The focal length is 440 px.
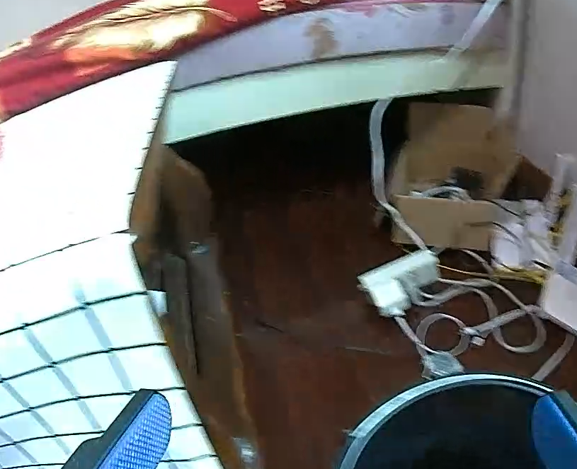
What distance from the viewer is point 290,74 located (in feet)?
2.570

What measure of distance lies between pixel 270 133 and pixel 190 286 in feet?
2.307

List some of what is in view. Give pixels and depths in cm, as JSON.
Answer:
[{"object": "dark wooden floor", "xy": [316, 290], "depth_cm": 80.9}, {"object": "white router", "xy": [571, 300], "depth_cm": 62.3}, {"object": "bed", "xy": [316, 14], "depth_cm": 71.8}, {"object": "white power strip", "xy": [398, 279], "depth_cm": 72.0}, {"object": "cardboard box", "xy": [452, 198], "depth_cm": 84.9}]

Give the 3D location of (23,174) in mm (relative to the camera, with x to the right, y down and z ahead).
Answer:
(-260, -62, 363)

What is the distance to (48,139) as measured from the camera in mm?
432

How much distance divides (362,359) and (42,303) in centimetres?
53.4

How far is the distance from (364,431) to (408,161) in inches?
31.64

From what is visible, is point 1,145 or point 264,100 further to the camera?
point 264,100

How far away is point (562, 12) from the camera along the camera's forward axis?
2.214ft

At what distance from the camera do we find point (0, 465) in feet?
0.968

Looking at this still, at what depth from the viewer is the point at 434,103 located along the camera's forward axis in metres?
0.946

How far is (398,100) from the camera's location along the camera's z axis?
1006mm

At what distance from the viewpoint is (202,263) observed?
2.558 feet

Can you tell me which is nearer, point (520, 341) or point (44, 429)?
point (44, 429)

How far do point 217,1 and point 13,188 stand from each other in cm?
50.9

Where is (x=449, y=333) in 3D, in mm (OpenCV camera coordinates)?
(263, 162, 664)

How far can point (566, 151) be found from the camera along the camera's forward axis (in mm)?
791

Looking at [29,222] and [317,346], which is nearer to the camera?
[29,222]
